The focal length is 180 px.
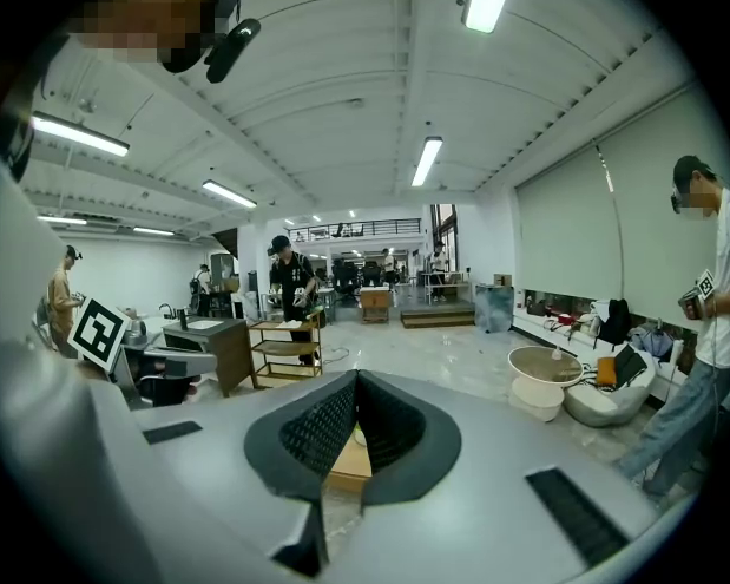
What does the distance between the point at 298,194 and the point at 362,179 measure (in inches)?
45.62

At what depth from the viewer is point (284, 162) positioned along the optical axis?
1984 mm

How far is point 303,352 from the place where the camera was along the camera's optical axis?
1500 mm

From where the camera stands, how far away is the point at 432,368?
6.124 feet

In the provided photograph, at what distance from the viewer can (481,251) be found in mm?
3341

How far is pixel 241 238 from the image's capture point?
3.915 m

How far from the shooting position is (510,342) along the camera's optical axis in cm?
215.2

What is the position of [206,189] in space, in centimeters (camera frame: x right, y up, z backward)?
(-273.3, 175.7, -212.6)

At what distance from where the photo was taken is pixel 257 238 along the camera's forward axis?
3.771 metres

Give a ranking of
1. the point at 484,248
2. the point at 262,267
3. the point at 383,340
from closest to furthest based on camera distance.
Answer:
the point at 383,340
the point at 484,248
the point at 262,267

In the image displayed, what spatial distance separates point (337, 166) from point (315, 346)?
8.230ft

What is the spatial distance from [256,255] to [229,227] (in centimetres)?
116.5

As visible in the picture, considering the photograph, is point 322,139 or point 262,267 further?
point 262,267

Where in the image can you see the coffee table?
(352,455)

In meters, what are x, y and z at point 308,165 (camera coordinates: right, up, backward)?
(-0.822, 1.850, -2.168)

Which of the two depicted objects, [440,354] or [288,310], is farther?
[440,354]

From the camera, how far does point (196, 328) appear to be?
1.125m

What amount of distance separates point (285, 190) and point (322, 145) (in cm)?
137.8
